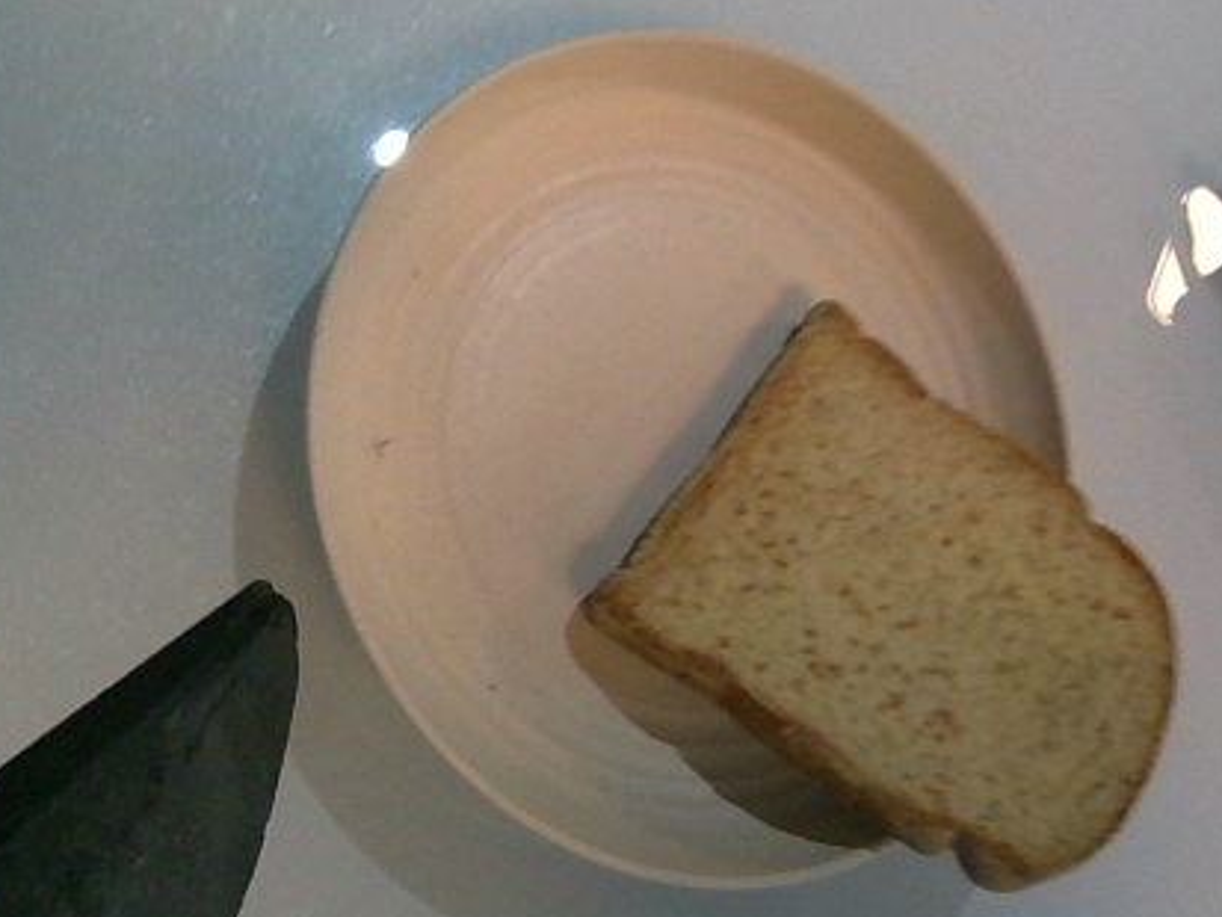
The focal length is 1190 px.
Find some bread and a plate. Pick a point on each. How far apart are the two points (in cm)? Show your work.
Bread: at (906, 607), depth ~ 30.4 cm
Plate: at (525, 315), depth ~ 31.9 cm
Offset in the image plane ~ 12.6 cm
Depth offset = 31.9 - 30.4 = 1.5 cm
Straight-line distance = sqrt(offset in the image plane**2 + depth offset**2) = sqrt(12.6**2 + 1.5**2) = 12.7 cm
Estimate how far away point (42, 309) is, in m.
0.273
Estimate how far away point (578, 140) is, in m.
0.327
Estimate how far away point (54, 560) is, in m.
0.261
